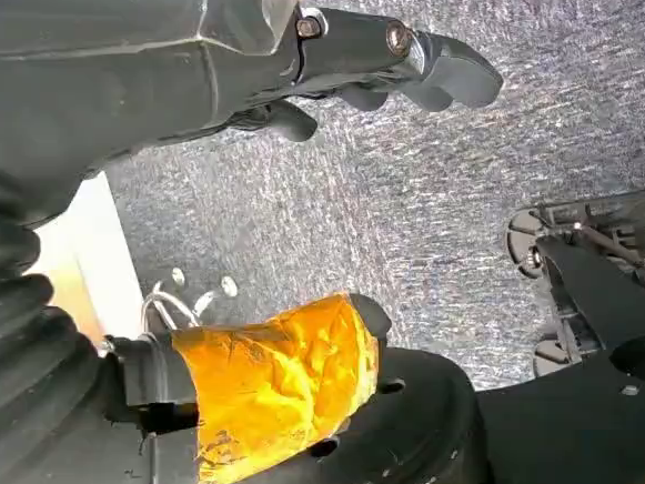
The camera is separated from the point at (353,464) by 12.3 cm.
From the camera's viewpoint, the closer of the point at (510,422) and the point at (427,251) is the point at (510,422).
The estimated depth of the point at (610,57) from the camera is 49.3 cm.
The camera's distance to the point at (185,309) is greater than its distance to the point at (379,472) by 107.6 cm.
